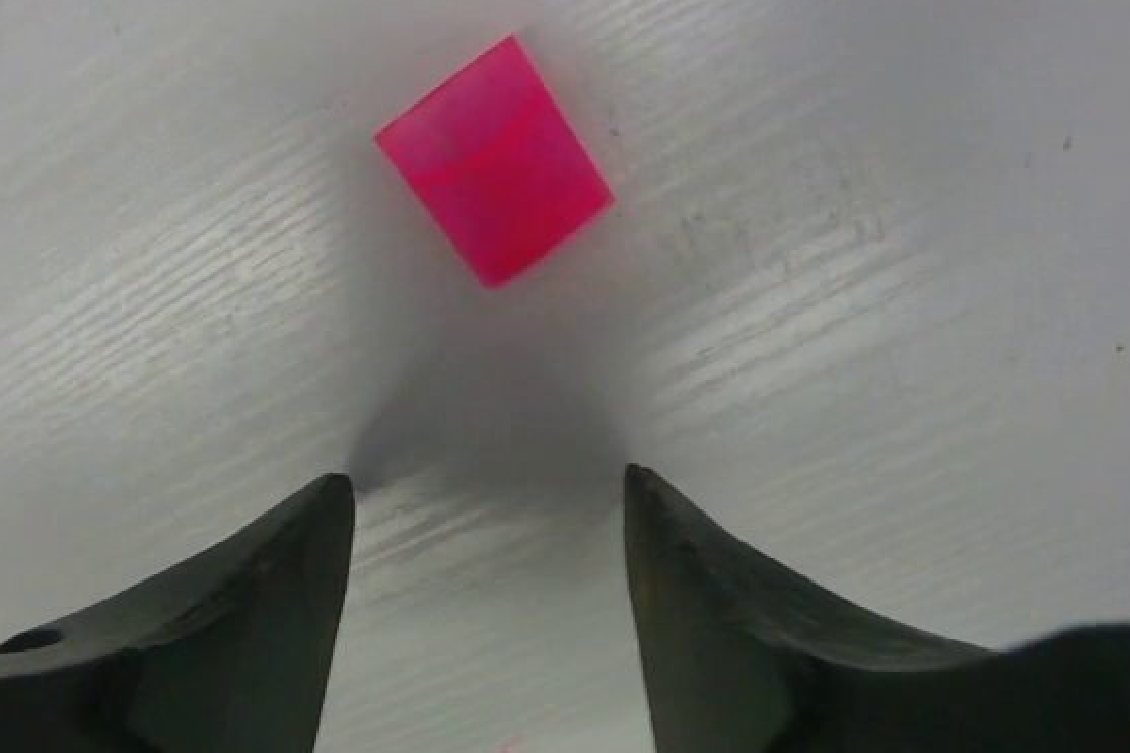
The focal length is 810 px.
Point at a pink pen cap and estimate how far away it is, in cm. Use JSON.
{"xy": [496, 163], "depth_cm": 12.6}
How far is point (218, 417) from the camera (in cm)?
15.1
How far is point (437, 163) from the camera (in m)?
0.12
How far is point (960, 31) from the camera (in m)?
0.13
